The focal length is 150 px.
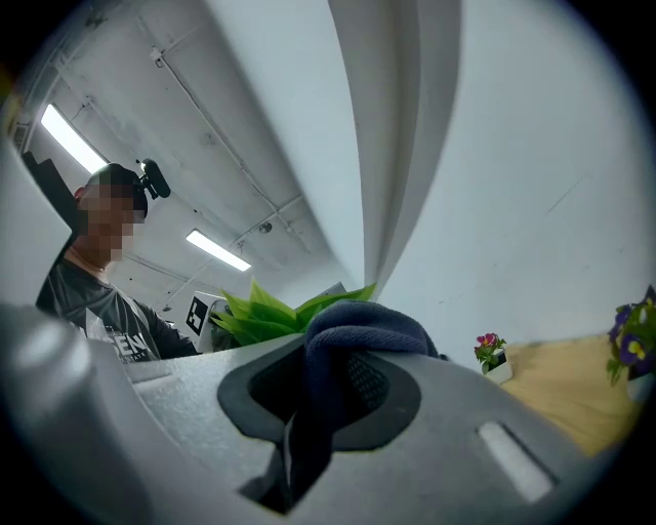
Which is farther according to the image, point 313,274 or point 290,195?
point 313,274

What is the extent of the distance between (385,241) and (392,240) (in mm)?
90

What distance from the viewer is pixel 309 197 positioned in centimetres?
170.8

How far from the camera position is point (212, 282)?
3126mm

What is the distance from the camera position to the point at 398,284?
45.42 inches

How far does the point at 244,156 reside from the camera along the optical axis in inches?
59.31

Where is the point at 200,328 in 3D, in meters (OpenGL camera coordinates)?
(-0.182, -0.101, -0.177)

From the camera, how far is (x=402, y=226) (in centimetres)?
67.1

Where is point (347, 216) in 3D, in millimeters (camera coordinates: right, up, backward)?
(122, 233, -826)

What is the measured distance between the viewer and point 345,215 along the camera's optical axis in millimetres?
853

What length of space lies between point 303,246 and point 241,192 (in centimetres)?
173.2

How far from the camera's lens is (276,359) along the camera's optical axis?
0.067 m

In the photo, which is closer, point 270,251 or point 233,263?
point 233,263

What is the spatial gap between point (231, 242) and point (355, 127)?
9.098 ft

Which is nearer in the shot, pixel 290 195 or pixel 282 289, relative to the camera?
pixel 290 195

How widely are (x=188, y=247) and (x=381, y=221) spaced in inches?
120.75

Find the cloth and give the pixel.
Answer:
[360, 322]

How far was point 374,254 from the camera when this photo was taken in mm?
1071
